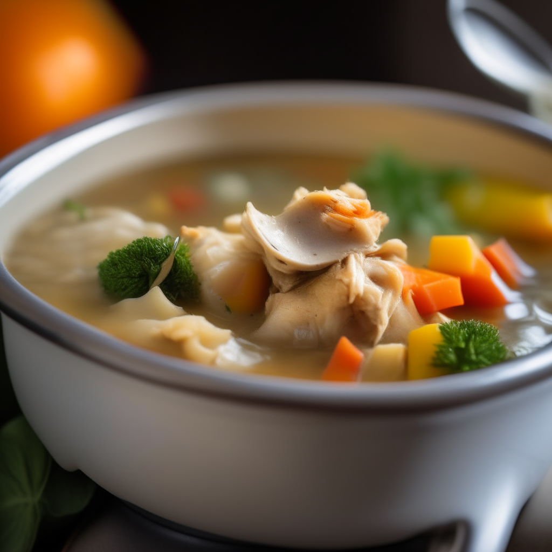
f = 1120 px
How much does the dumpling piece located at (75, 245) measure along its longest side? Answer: 4.8 centimetres.
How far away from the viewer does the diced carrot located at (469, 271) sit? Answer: Maybe 32.1 centimetres.
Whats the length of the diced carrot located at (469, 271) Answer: I'd say 2.9 centimetres.
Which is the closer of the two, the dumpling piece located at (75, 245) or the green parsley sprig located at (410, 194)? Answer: Going with the dumpling piece.
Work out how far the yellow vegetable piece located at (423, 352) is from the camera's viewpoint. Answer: About 27.9 centimetres.
